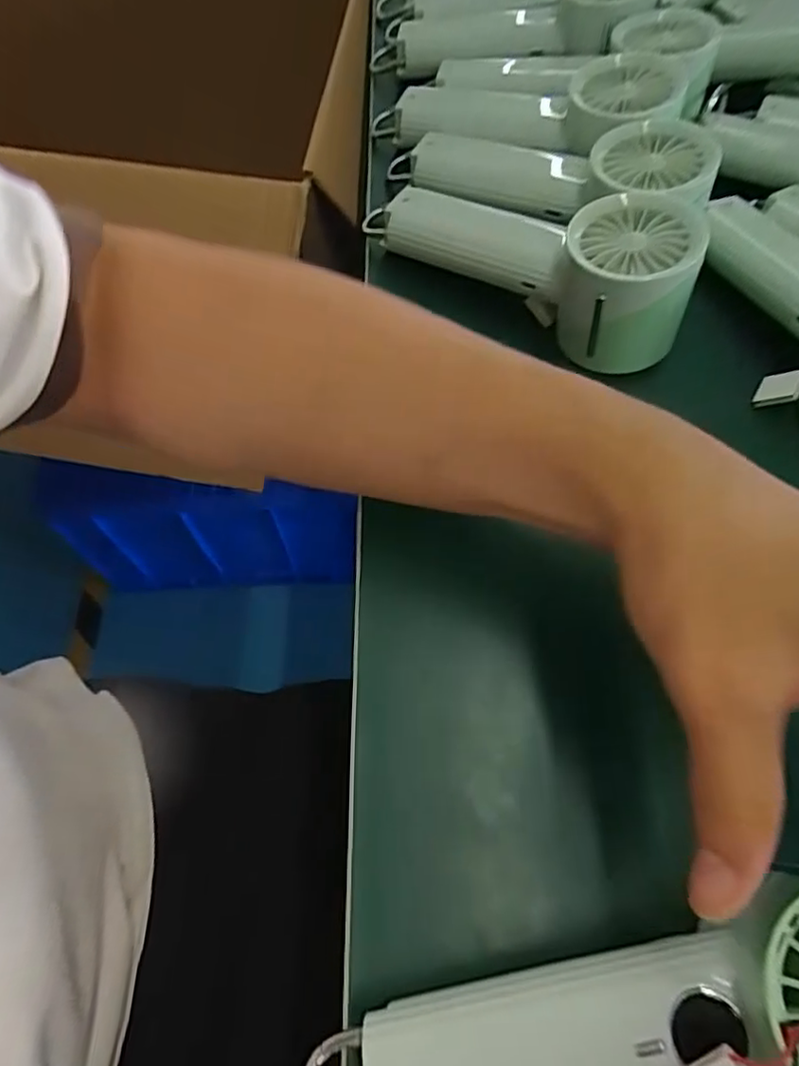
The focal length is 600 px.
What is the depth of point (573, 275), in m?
0.290
